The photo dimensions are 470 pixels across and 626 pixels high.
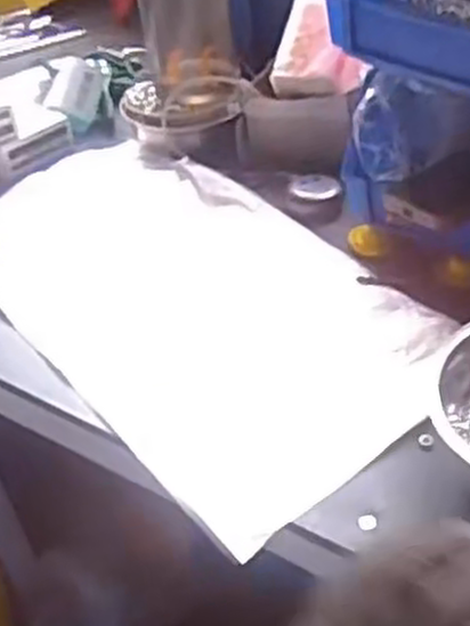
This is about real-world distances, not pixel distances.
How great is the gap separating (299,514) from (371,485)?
0.054 metres

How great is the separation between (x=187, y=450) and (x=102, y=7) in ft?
3.534

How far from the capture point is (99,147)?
41.64 inches

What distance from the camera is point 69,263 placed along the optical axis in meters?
0.832

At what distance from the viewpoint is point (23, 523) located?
1.034 m

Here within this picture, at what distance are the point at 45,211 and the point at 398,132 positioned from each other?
1.237ft

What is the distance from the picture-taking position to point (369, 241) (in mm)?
803

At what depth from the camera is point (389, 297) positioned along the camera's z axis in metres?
0.723

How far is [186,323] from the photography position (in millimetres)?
757

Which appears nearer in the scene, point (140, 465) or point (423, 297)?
point (140, 465)

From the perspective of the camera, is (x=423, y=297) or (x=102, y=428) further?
(x=423, y=297)

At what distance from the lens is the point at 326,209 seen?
855 mm

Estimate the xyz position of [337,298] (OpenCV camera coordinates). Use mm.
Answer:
(91, -12, 746)

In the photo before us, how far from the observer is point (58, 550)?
104.4 centimetres

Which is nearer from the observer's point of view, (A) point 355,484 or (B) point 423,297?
(A) point 355,484

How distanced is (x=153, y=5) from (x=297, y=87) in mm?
164

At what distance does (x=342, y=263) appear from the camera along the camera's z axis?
77.9 centimetres

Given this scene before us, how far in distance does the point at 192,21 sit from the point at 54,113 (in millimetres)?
206

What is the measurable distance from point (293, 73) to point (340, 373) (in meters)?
0.369

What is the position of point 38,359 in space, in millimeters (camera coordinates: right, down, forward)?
(-160, 41, 723)

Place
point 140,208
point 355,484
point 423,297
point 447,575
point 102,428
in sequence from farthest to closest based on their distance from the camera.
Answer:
1. point 140,208
2. point 423,297
3. point 102,428
4. point 355,484
5. point 447,575

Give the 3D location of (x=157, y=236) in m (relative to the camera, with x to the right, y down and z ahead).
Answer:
(-0.073, -0.073, 0.862)

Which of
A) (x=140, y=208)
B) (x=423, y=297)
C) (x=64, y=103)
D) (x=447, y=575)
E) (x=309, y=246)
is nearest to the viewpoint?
(x=447, y=575)
